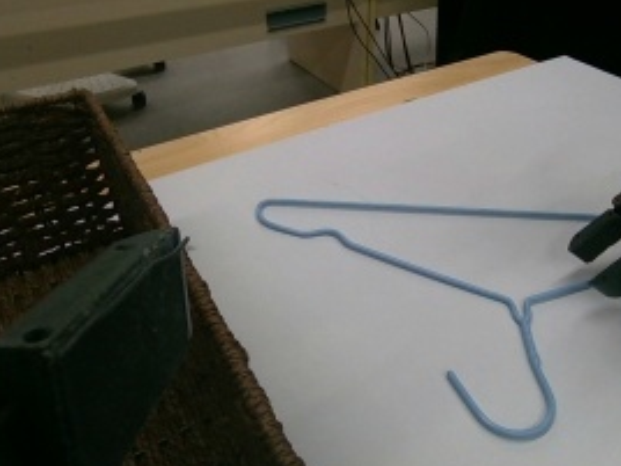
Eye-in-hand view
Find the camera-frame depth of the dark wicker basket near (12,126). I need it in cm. Looks like 32.5 cm.
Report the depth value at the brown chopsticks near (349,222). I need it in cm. No brown chopsticks in view, so I can't say.
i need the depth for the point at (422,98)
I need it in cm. Looks like 57.9 cm.
